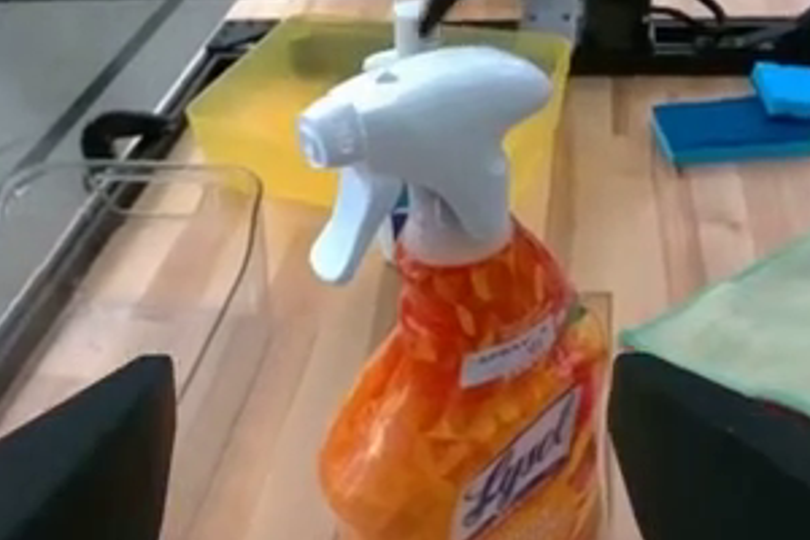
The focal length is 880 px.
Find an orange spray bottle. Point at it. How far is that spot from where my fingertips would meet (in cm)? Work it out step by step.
Where the fingertips would meet: at (399, 387), depth ≈ 11.0 cm
Orange spray bottle: at (457, 468), depth ≈ 30.7 cm
Ahead = object depth − fingertip depth = 30.7 − 11.0 = 19.7 cm
Right of the fingertips ≈ 3.9 cm
Down from the fingertips ≈ 6.3 cm
Distance = √(ahead² + right² + down²) = √(19.7² + 3.9² + 6.3²) = 21.0 cm
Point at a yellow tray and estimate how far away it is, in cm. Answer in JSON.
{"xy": [314, 49], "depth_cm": 79.5}
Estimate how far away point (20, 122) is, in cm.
270.2
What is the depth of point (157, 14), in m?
3.24
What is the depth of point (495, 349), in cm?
29.6
